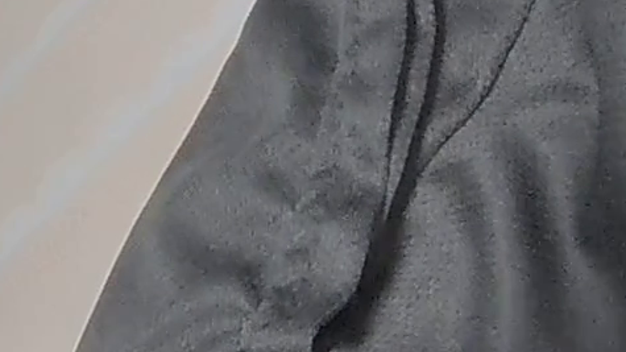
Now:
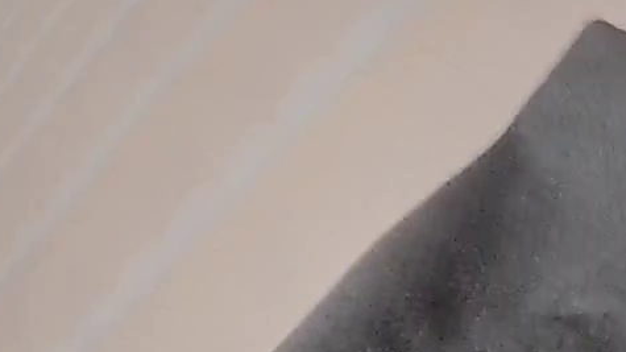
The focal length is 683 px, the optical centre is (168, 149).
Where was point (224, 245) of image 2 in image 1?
[34, 88]
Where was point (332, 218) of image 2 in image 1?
[109, 55]
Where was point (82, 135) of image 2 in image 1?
out of view
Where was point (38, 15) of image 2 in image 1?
out of view
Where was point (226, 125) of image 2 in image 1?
[46, 4]
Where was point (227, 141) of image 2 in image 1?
[45, 15]
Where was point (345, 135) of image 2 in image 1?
out of view
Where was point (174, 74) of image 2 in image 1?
out of view
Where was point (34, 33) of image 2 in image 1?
out of view
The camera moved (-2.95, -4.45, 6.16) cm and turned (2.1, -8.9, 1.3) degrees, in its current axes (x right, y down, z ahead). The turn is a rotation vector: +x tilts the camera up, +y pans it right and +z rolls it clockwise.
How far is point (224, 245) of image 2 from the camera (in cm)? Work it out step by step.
Match in image 1: (34, 88)
Lens distortion: small
Without the rotation = (34, 88) rotated by (-2.1, 8.9, -1.3) degrees = (141, 116)
Parallax in y = 116 − 245 = -129 px
Pixels from centre = 116 − 149 = -33 px
Depth = (focal length × move down − pixels from centre × move ahead) ÷ parallax = (683 × (-4.45) − (-33) × 6.16) ÷ (-129) = (-3039.35 − (-203.28)) ÷ (-129) = -2836.07 ÷ (-129) = 22.0 cm
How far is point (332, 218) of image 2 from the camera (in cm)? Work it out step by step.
Match in image 1: (109, 55)
Lens distortion: small
Without the rotation = (109, 55) rotated by (-2.1, 8.9, -1.3) degrees = (214, 81)
Parallax in y = 81 − 218 = -137 px
Pixels from centre = 81 − 149 = -68 px
Depth = (focal length × move down − pixels from centre × move ahead) ÷ parallax = (683 × (-4.45) − (-68) × 6.16) ÷ (-137) = (-3039.35 − (-418.88)) ÷ (-137) = -2620.47 ÷ (-137) = 19.1 cm
